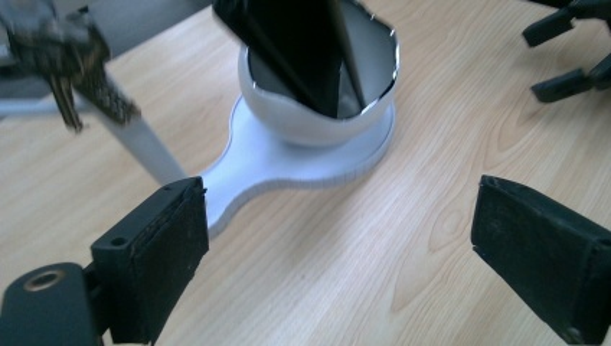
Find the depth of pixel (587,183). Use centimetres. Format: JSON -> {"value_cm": 26.2}
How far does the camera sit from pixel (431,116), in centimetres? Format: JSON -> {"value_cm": 32.2}
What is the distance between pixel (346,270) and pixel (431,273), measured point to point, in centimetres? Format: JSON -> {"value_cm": 6.3}
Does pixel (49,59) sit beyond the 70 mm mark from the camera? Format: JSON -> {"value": true}
